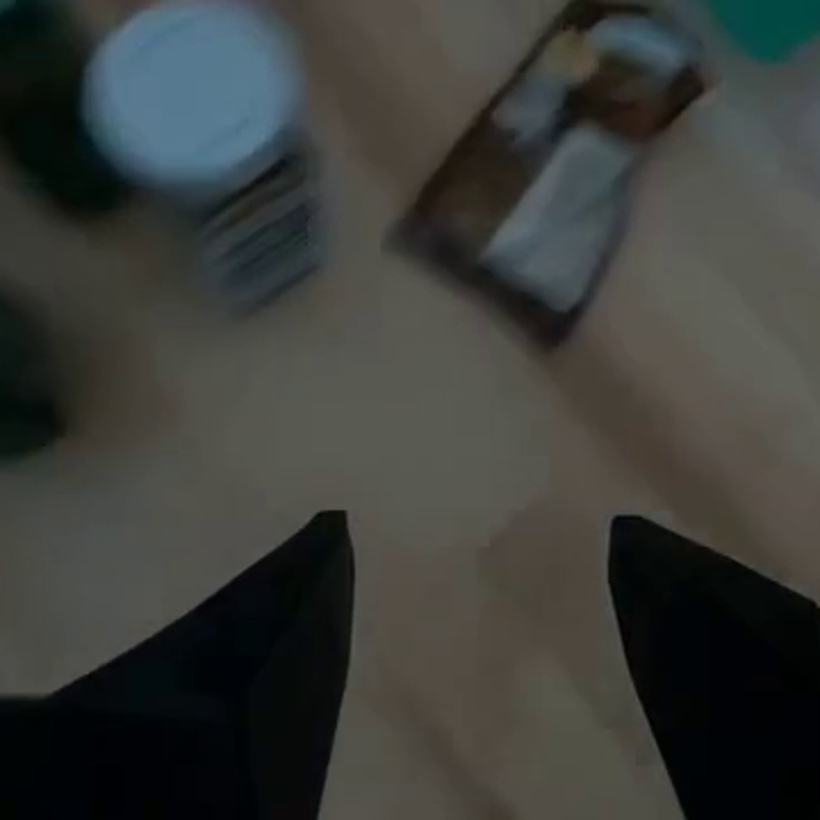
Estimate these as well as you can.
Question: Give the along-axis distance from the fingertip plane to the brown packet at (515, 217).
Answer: 0.200 m.

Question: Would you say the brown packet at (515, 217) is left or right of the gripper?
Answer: Right.

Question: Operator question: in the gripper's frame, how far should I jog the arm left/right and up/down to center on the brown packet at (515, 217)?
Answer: 0.026 m right, then 0.026 m up.

